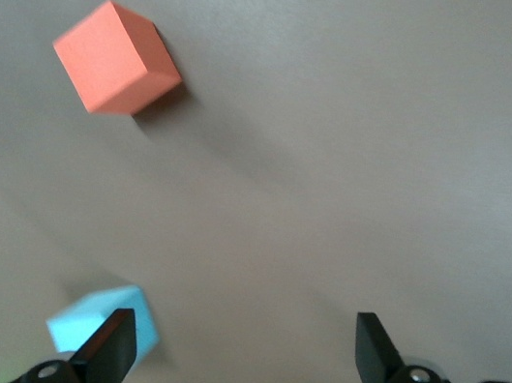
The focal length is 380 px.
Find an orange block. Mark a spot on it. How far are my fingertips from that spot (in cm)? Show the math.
Where the fingertips would meet: pixel (246, 331), depth: about 16.4 cm
Orange block: pixel (115, 59), depth: about 28.0 cm
Ahead = object depth - fingertip depth = 28.0 - 16.4 = 11.6 cm
Right of the fingertips: about -10.6 cm
Down from the fingertips: about -16.0 cm
Straight-line distance = sqrt(ahead^2 + right^2 + down^2) = sqrt(11.6^2 + (-10.6)^2 + (-16.0)^2) = 22.4 cm
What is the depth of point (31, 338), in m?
0.421
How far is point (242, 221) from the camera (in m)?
0.341
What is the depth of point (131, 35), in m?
0.280
